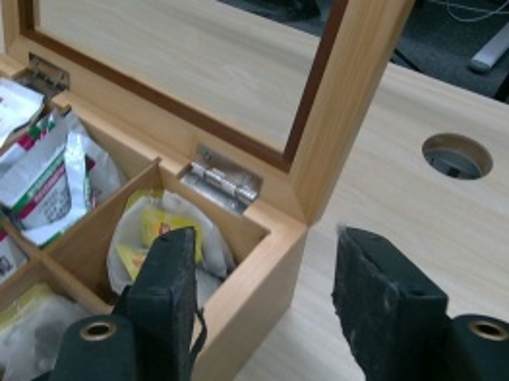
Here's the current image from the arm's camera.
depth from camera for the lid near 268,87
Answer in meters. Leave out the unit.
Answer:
0.363
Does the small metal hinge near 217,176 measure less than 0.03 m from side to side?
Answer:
Yes
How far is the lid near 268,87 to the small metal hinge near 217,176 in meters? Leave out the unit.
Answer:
0.196
